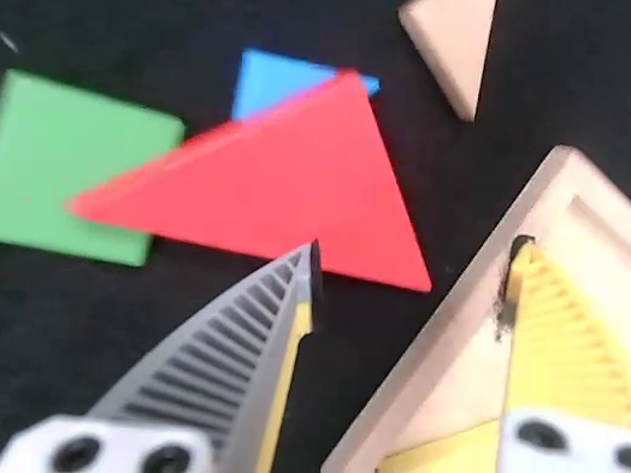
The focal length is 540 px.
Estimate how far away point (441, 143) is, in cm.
15.1
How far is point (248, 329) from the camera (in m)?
0.098
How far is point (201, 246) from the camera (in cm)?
13.5
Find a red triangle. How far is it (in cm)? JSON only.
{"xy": [275, 185], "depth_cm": 12.7}
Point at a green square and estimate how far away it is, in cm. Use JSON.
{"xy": [55, 167], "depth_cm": 11.5}
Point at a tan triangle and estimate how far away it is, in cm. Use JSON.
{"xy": [460, 23], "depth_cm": 14.3}
